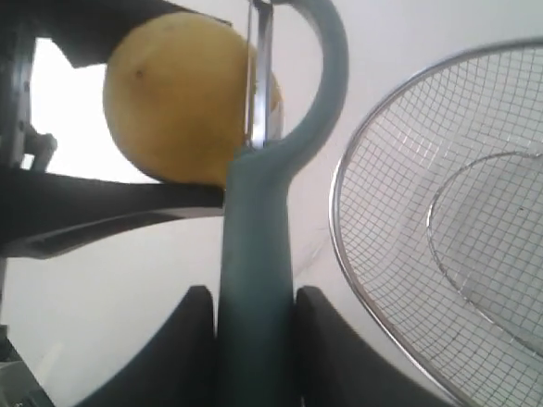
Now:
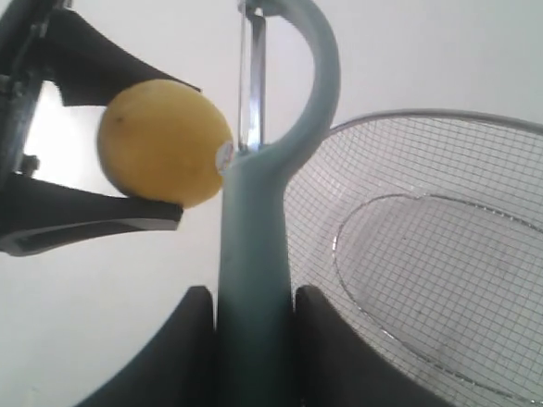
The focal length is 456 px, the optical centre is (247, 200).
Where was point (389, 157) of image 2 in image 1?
[498, 106]
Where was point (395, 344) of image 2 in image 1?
[514, 345]
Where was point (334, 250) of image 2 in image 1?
[428, 226]
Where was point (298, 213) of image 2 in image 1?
[381, 183]
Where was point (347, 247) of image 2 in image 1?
[445, 222]
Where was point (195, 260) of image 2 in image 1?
hidden
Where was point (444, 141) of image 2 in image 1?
out of view
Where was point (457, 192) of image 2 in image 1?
out of view
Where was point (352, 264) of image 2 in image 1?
[452, 243]
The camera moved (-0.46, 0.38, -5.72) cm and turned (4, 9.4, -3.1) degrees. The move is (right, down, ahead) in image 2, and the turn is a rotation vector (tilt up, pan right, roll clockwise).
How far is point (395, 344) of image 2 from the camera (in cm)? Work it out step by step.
Same point in image 1: (514, 345)
Lens distortion: small
Without the rotation = (514, 345) rotated by (-4, -9.4, 3.1) degrees = (418, 380)
Parallax in y = 380 − 344 = 36 px
Pixels from centre = 380 − 200 = 180 px
Depth = (focal length × move down − pixels from centre × move ahead) / parallax = (456 × 0.38 − 180 × (-5.72)) / 36 = (173.28 − (-1029.6)) / 36 = 1202.88 / 36 = 33.4 cm
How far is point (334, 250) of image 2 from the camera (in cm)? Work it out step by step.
Same point in image 1: (428, 226)
Lens distortion: small
Without the rotation = (428, 226) rotated by (-4, -9.4, 3.1) degrees = (345, 264)
Parallax in y = 264 − 250 = 14 px
Pixels from centre = 264 − 200 = 64 px
Depth = (focal length × move down − pixels from centre × move ahead) / parallax = (456 × 0.38 − 64 × (-5.72)) / 14 = (173.28 − (-366.08)) / 14 = 539.36 / 14 = 38.5 cm
